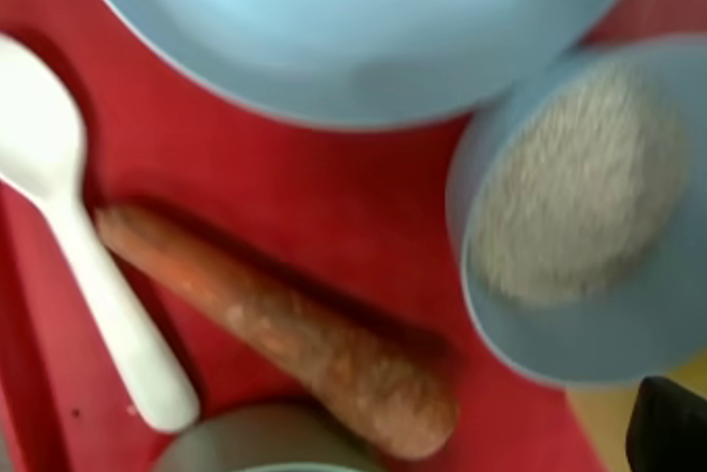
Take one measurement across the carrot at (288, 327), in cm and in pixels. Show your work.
Actual span ≈ 13.9 cm
Opposite edges: (121, 206), (444, 440)
Apparent span = √((444 - 121)² + (440 - 206)²) = 399 px
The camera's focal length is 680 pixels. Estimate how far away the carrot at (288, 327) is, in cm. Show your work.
Depth = focal length · actual span / apparent span = 680 · 13.9 / 399 = 23.7 cm
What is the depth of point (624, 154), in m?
0.24
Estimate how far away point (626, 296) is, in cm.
25.2
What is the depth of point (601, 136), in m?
0.23
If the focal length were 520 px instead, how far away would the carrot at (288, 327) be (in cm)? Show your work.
Depth = focal length · actual span / apparent span = 520 · 13.9 / 399 = 18.1 cm
